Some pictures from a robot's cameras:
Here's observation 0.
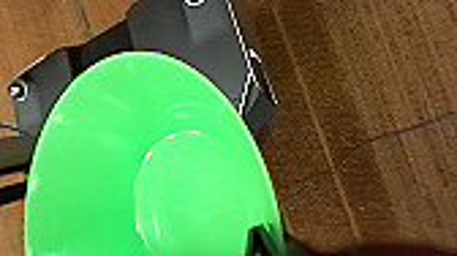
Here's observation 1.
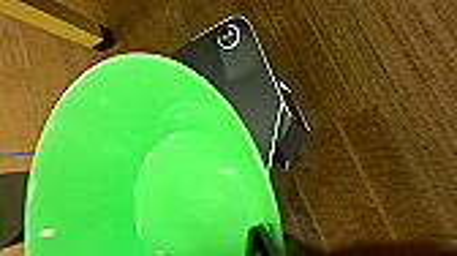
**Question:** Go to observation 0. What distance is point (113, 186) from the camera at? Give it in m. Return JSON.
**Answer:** {"answer_m": 0.183}

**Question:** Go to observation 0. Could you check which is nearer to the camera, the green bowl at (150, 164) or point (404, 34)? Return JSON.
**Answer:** {"answer": "green bowl at (150, 164)"}

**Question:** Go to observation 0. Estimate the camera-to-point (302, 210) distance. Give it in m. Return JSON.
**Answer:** {"answer_m": 0.712}

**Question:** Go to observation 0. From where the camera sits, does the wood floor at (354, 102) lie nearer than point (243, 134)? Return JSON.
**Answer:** {"answer": false}

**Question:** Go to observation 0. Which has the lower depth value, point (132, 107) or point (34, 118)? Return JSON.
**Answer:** {"answer": "point (132, 107)"}

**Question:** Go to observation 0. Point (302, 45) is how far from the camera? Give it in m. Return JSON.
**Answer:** {"answer_m": 0.673}

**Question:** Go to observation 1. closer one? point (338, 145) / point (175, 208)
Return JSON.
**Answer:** {"answer": "point (175, 208)"}

